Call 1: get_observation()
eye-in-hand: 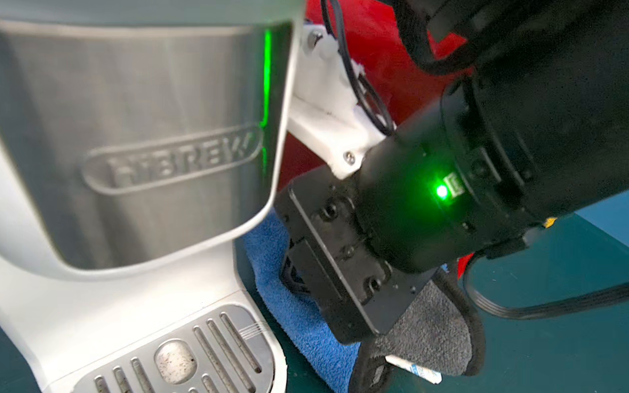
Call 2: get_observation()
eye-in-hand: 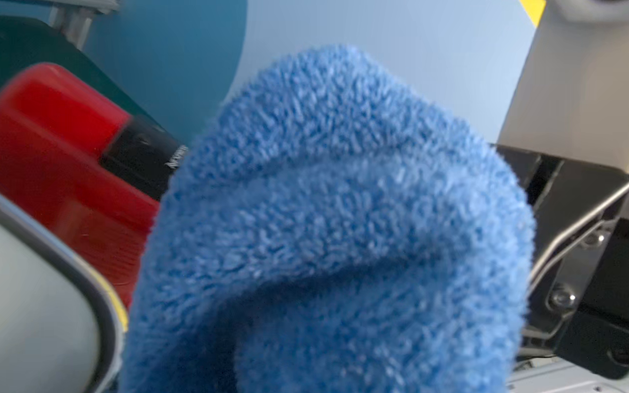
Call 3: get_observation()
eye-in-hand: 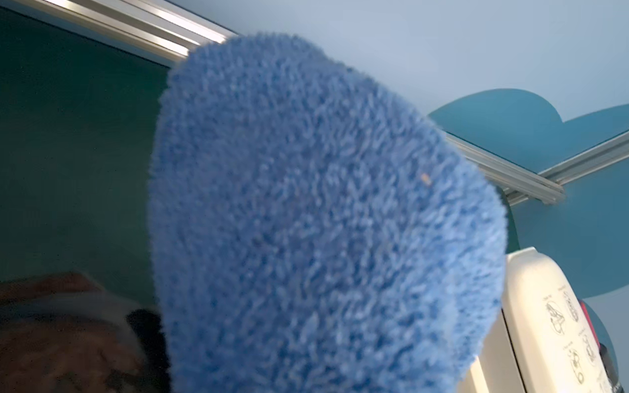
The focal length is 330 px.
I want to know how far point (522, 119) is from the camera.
Depth: 21.2 inches.
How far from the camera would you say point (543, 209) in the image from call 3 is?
Estimated at 27.8 inches.
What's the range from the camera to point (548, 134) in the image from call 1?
Maybe 3.3 inches.
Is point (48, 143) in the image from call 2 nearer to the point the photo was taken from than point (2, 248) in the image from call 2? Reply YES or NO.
NO
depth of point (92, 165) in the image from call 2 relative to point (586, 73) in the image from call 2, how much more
By about 4.2 inches.
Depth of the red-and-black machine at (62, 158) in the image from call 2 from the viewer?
It's roughly 8.4 inches from the lens.
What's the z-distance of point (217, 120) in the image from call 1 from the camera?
Roughly 2.8 inches from the viewpoint.
